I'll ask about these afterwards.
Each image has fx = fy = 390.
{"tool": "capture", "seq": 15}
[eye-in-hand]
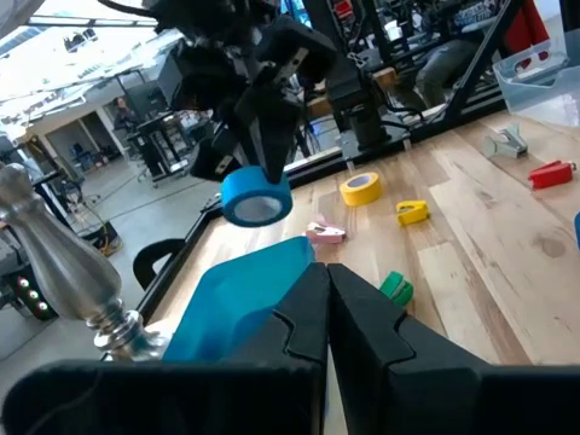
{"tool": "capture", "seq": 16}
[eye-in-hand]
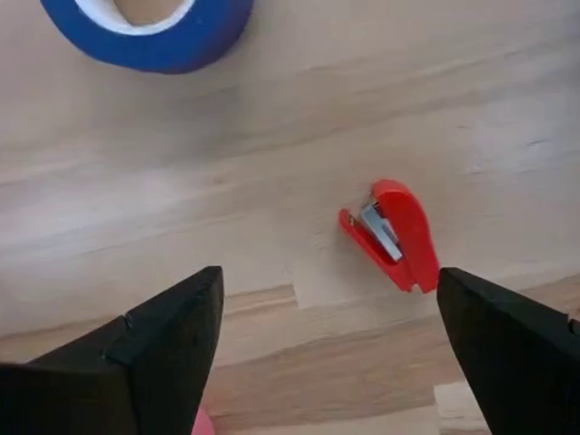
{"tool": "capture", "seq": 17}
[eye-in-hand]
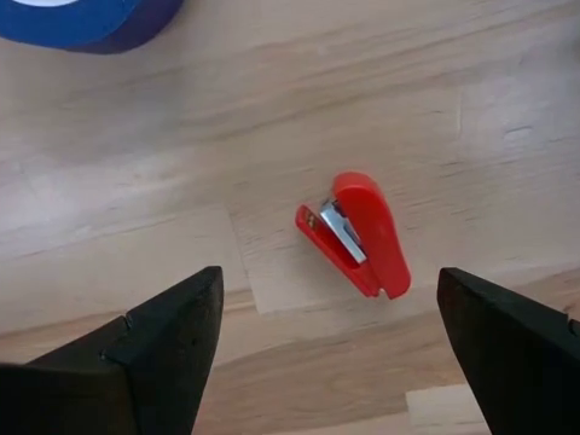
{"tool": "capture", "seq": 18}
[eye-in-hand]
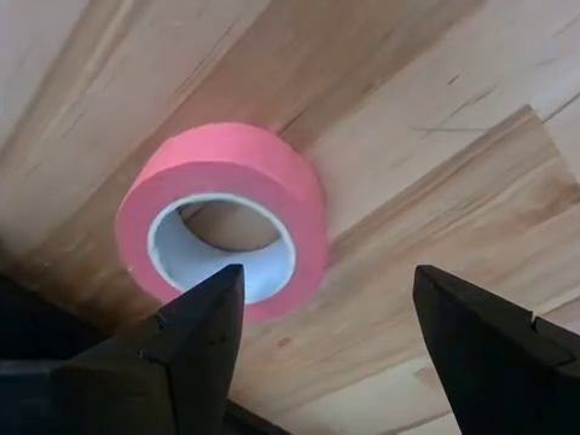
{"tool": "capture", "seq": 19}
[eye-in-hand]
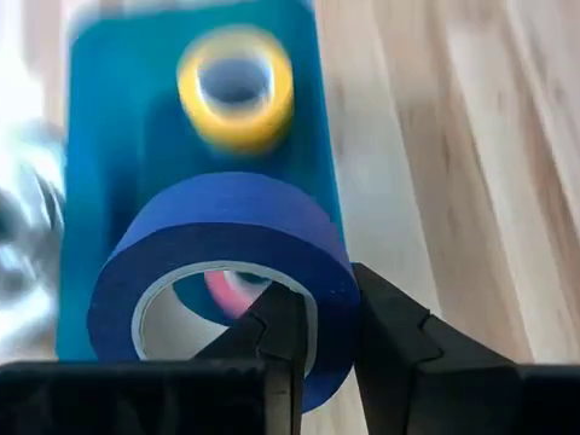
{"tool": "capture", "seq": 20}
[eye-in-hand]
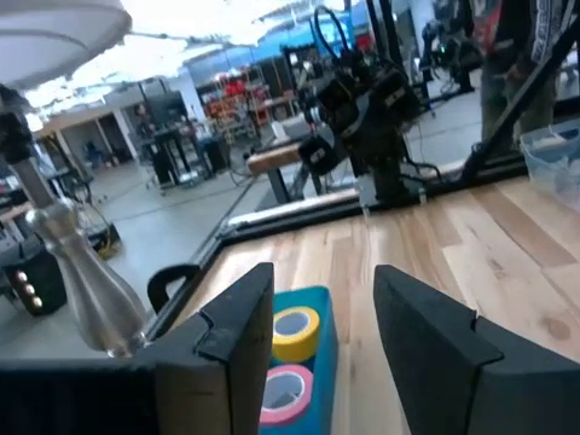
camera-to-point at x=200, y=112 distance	531 centimeters
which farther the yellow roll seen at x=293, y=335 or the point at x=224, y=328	the yellow roll seen at x=293, y=335
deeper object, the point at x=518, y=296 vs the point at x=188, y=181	the point at x=188, y=181
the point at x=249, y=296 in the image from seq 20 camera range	8 centimeters
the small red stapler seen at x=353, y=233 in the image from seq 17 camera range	12 centimeters
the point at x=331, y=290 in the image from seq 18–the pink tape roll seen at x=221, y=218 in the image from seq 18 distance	5 centimeters
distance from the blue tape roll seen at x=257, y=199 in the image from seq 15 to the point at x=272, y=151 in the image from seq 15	4 centimeters
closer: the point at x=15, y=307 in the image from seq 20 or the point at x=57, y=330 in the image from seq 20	the point at x=57, y=330 in the image from seq 20
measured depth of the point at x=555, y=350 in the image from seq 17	6 centimeters
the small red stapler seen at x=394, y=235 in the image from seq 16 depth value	13 centimeters
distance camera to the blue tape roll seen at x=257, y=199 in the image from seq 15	33 centimeters
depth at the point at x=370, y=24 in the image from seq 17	11 centimeters
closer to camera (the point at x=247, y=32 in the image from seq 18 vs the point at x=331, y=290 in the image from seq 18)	the point at x=247, y=32 in the image from seq 18
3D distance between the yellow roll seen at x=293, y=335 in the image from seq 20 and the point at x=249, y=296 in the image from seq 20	33 centimeters
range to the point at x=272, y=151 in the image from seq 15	33 centimeters
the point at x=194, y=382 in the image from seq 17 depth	9 centimeters
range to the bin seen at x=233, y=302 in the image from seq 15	46 centimeters
